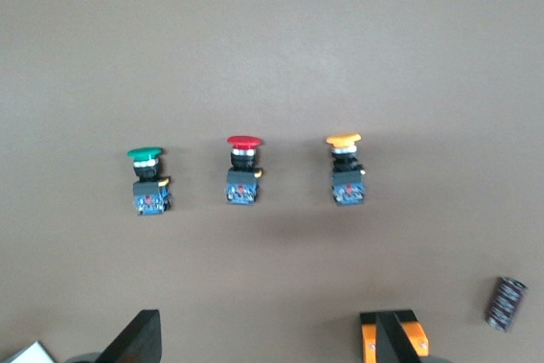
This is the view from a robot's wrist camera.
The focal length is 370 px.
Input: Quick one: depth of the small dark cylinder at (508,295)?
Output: About 45.5 centimetres.
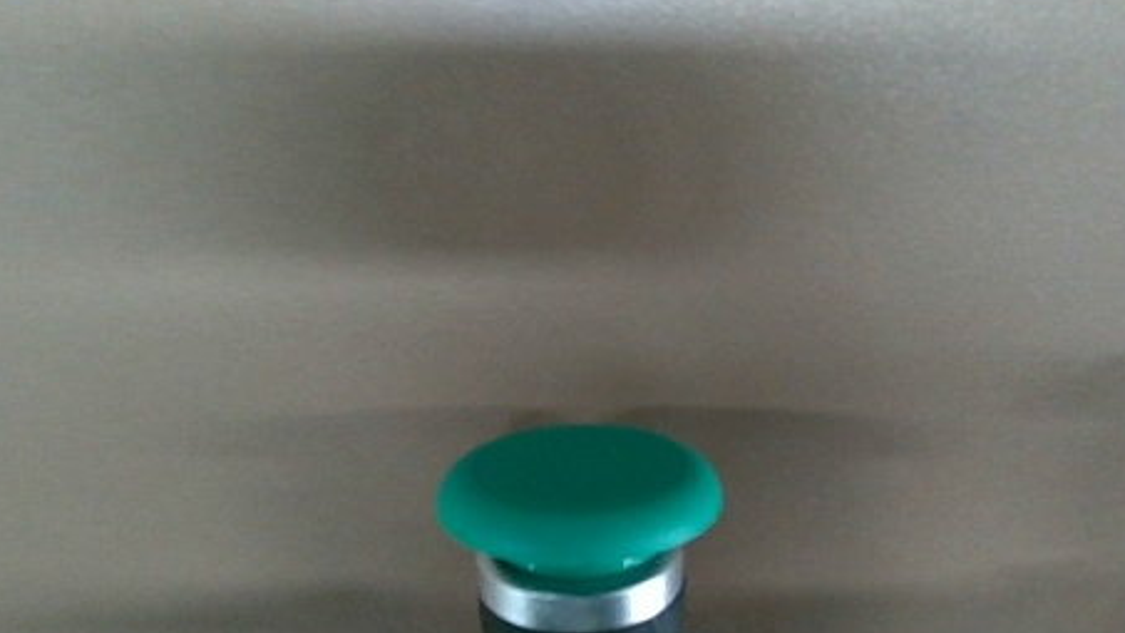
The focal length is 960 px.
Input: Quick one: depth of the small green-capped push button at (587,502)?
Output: About 12.6 centimetres.
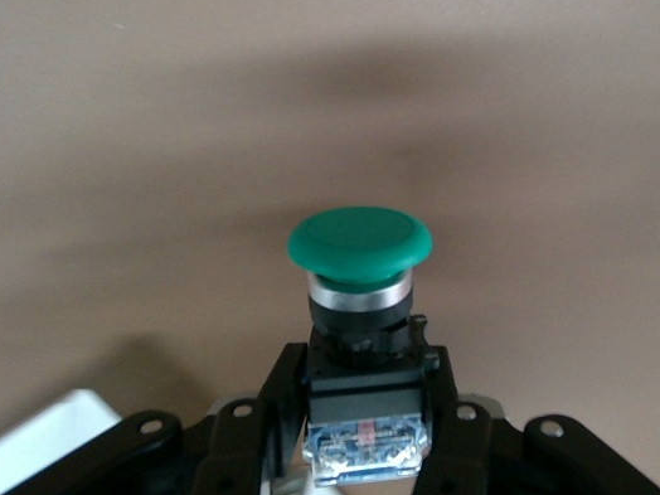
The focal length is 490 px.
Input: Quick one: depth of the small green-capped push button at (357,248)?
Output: About 12.6 centimetres.
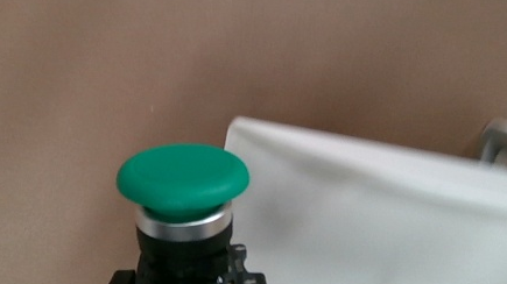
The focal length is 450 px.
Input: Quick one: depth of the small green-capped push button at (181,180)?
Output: About 12.8 centimetres.
